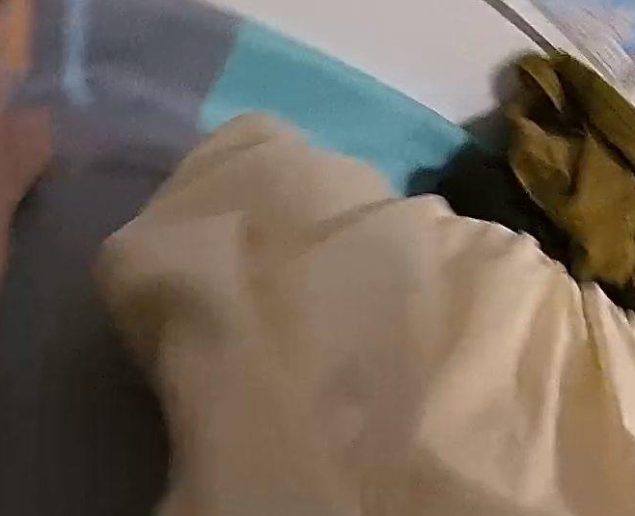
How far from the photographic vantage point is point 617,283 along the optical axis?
15.48 inches

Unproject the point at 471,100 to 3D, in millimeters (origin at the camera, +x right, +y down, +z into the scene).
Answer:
(113, -117, 413)

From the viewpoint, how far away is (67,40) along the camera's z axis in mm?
265

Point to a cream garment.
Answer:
[394, 414]

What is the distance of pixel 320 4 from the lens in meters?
0.325

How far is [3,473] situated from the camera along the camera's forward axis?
11.7 centimetres

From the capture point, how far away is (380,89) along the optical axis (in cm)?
37.3

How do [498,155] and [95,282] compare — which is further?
[498,155]

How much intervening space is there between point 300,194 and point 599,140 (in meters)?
0.301

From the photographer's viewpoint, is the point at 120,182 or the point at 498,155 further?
the point at 498,155

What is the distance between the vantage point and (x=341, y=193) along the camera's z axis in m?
0.182

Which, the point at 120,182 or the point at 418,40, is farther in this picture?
the point at 418,40

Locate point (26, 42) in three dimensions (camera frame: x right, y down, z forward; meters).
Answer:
(-0.134, -0.114, 0.255)

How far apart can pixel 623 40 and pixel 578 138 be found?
0.107m

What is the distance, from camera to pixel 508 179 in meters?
0.388

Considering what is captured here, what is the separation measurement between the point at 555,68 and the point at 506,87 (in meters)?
0.041

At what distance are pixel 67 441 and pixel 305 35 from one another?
0.911ft

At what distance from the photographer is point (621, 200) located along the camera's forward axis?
0.368 metres
